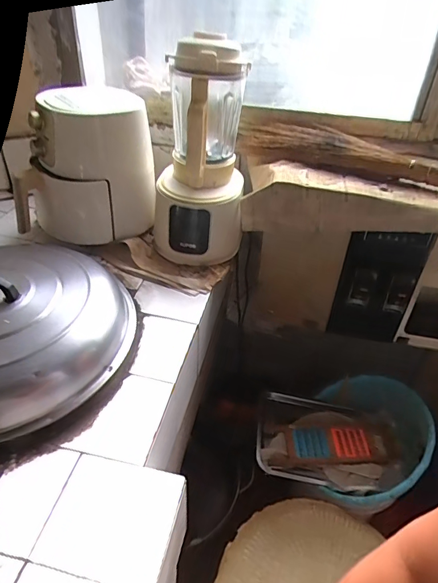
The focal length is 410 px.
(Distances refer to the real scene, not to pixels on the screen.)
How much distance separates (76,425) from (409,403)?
86.8 centimetres

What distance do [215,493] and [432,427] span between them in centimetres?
57.5

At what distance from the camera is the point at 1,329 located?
62.3 centimetres

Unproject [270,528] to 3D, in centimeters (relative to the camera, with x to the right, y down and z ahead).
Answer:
(11.7, 54.3, 93.6)

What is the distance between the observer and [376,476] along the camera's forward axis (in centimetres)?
104.0

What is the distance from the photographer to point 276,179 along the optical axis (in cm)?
91.6

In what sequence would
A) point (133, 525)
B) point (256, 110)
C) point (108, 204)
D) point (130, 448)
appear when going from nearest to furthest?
point (133, 525)
point (130, 448)
point (108, 204)
point (256, 110)

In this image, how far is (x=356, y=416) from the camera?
116.5 cm

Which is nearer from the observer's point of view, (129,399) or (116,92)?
(129,399)

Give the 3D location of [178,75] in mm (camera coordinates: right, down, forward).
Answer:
(-78, -421, 795)

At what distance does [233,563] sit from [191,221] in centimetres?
74.7

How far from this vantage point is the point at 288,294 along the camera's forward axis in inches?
42.29

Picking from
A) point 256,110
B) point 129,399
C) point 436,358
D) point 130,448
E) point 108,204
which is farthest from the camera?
point 436,358

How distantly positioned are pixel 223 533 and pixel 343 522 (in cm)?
30.1

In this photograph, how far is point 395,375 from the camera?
4.626 ft

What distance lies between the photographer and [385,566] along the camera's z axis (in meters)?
0.294

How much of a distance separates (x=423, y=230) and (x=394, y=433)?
566 mm

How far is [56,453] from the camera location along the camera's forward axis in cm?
57.6

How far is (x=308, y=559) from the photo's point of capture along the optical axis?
0.891 meters

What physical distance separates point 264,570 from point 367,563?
0.690m

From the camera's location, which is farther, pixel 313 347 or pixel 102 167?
pixel 313 347

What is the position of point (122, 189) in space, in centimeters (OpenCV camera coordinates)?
(-23.7, -25.1, 100.6)

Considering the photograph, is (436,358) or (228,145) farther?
(436,358)
